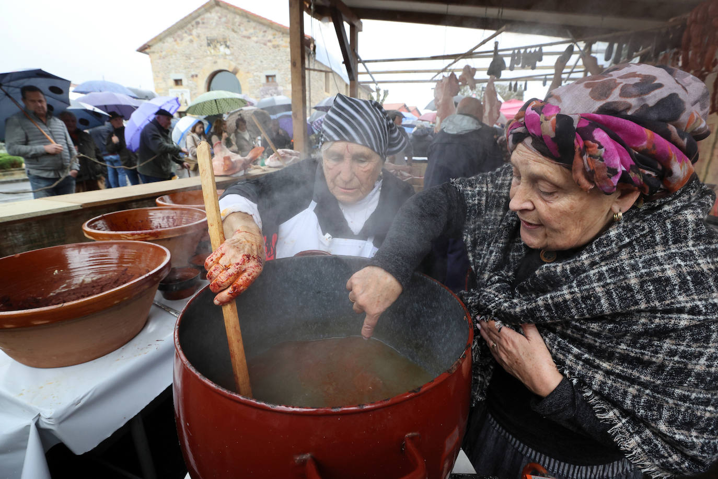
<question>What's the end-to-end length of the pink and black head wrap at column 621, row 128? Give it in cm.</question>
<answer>31.3</answer>
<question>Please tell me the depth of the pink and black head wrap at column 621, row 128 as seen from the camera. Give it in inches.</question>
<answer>23.6</answer>
